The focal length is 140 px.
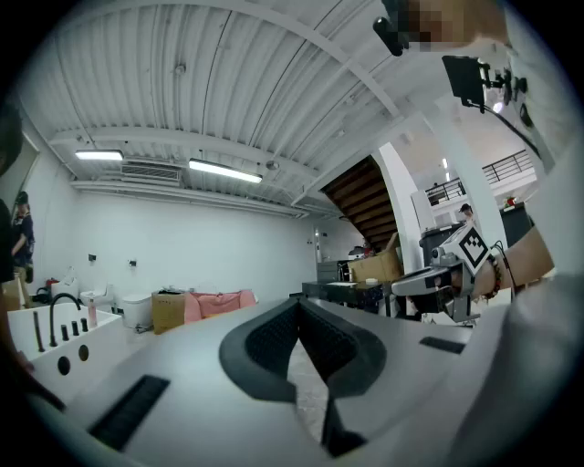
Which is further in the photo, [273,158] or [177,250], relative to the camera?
[177,250]

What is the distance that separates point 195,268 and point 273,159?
8.324ft

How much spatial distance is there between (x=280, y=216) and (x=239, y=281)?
1991 mm

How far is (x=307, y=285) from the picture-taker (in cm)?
173.1

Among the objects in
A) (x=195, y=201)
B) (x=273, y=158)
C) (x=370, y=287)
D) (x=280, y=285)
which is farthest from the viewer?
(x=280, y=285)

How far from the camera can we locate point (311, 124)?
5.336 ft

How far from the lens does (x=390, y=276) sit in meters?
1.29

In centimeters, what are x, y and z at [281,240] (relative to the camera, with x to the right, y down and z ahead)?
(-36.0, 23.8, 361.1)

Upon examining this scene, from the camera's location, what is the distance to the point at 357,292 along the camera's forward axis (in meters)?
1.13

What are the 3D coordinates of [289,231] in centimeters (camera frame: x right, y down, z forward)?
(-15.2, -0.4, 383.2)

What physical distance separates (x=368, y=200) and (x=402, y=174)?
87.9 cm

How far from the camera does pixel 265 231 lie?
3454mm

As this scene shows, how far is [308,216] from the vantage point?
4371mm

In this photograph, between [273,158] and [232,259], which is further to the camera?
[232,259]

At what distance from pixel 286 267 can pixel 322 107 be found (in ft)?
10.85

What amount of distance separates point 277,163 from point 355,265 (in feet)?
5.82

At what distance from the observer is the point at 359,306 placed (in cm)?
107.5

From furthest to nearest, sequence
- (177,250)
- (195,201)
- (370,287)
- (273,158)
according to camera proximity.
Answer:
(195,201), (177,250), (273,158), (370,287)

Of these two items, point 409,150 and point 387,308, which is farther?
point 409,150

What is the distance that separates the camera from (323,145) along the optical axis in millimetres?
1986

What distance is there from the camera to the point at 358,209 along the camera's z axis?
2960mm

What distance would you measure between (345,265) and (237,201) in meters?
2.48

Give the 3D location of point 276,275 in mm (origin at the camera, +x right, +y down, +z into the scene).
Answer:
(-444, 1069, 3259)
